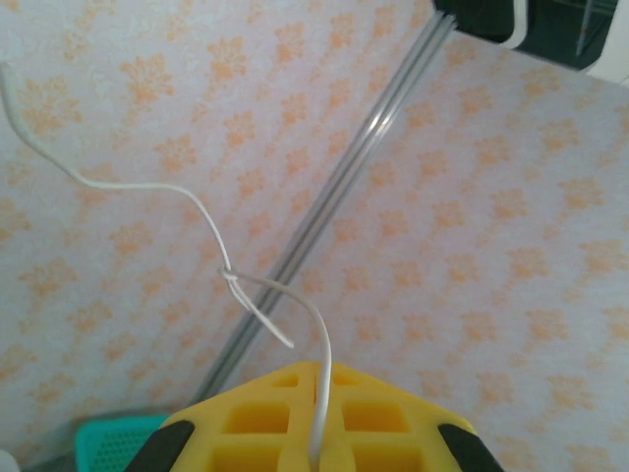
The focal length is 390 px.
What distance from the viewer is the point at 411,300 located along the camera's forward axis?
26.20 inches

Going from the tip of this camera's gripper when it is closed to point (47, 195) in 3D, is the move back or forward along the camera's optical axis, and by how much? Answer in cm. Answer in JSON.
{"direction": "forward", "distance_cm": 28.3}

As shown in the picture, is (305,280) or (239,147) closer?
(239,147)

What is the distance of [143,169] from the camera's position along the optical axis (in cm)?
43.8

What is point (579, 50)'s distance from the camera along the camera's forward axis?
243.7 centimetres

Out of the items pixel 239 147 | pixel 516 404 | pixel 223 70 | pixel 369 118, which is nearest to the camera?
pixel 223 70

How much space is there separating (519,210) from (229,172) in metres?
0.443

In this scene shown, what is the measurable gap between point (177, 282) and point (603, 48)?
285.7 cm

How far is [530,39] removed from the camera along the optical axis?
2561mm

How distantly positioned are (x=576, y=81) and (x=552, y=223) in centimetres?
21.7

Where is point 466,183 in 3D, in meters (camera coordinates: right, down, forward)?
(0.259, -0.089, 0.638)

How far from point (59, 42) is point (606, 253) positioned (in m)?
0.686

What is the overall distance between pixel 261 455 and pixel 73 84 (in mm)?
383

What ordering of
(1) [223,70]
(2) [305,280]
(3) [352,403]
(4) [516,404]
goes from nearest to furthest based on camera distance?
(3) [352,403] < (1) [223,70] < (4) [516,404] < (2) [305,280]

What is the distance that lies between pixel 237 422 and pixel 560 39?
3.198 meters

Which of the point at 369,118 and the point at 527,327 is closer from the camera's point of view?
the point at 527,327

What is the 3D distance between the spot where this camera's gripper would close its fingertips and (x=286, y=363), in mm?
714

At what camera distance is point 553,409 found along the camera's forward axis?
552 millimetres

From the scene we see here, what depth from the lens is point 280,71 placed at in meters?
0.497

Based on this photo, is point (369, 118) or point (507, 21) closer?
point (369, 118)

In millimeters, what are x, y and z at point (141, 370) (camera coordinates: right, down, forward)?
(-284, 224, 646)

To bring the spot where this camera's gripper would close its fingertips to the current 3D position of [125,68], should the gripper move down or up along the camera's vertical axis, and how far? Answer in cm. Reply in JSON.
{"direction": "up", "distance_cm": 19.4}

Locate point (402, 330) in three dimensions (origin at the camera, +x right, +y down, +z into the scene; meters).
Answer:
(0.161, 0.163, 0.668)

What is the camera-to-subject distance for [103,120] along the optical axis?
374 mm

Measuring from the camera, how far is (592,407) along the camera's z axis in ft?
1.744

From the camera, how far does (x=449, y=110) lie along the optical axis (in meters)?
0.661

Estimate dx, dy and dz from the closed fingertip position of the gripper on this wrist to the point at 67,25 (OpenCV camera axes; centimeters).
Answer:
(-19.8, -20.7, 21.8)
